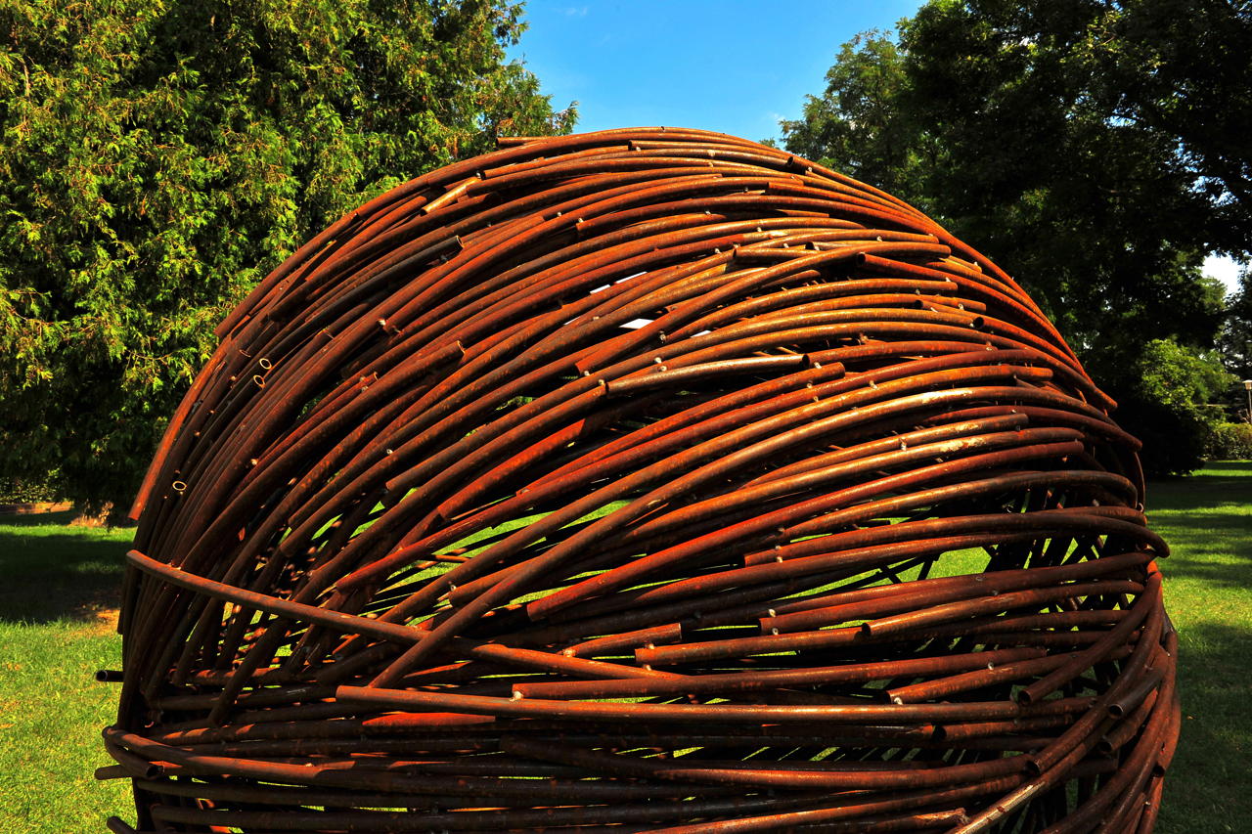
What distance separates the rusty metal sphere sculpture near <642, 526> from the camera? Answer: 251.6 cm.
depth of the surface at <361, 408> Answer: 258.4 cm.
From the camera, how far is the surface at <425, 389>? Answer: 258.6 cm.
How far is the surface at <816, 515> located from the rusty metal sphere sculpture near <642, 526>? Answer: 39.6 cm.
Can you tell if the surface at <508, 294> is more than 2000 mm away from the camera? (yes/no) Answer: Yes.
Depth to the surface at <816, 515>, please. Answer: 253.2 cm.
